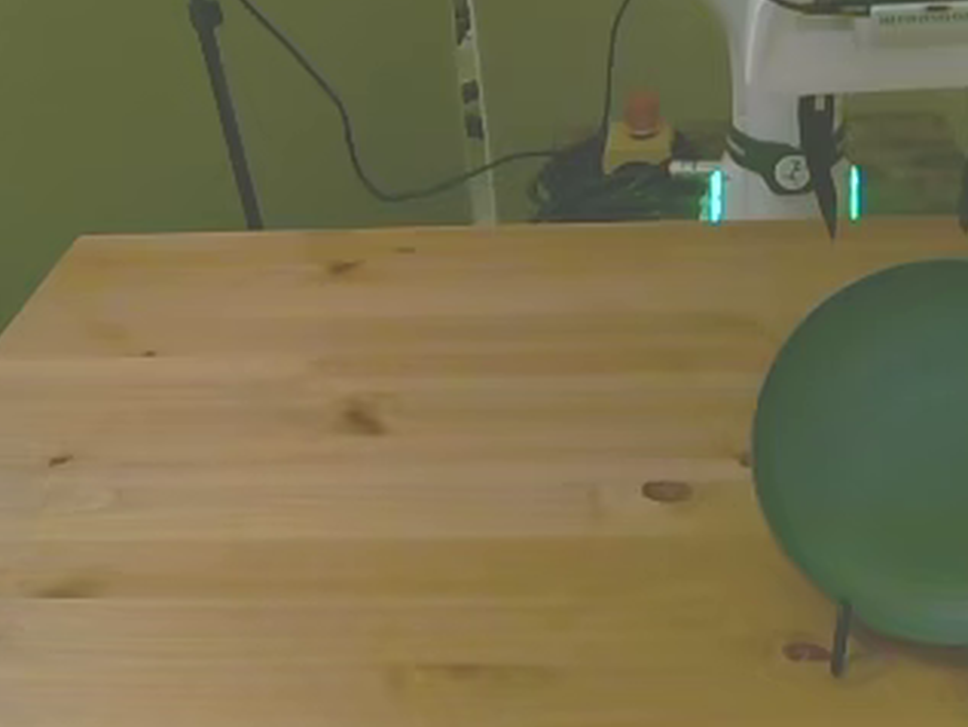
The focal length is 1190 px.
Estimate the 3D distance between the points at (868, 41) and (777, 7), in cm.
6.0
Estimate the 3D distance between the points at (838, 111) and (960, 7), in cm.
9.1
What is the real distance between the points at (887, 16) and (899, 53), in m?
0.023
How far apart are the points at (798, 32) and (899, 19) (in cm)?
5.9
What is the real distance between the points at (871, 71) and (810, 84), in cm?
3.6
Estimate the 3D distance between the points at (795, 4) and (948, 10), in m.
0.089
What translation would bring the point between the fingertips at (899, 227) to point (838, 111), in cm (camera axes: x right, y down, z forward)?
-4.9, -6.8, -4.7
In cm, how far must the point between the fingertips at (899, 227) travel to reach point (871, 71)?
11.5
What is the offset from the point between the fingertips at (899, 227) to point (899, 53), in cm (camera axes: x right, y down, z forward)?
-1.7, -9.8, -7.2
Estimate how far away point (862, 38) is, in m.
0.699
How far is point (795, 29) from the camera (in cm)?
70.0
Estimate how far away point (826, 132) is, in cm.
73.4
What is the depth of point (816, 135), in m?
0.735
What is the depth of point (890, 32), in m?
0.697
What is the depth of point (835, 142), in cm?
73.7
